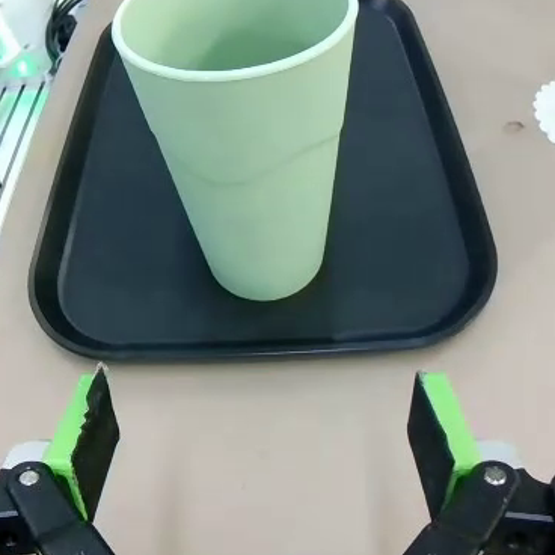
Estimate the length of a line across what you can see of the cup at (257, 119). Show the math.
Physical size ~ 7.6 cm
Edges: (164, 159), (347, 81)
Size in the image = sqrt((347 - 164)**2 + (159 - 81)**2) = 199 px
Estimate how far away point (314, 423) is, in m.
0.251
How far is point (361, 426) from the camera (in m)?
0.248
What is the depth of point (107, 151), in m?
0.373
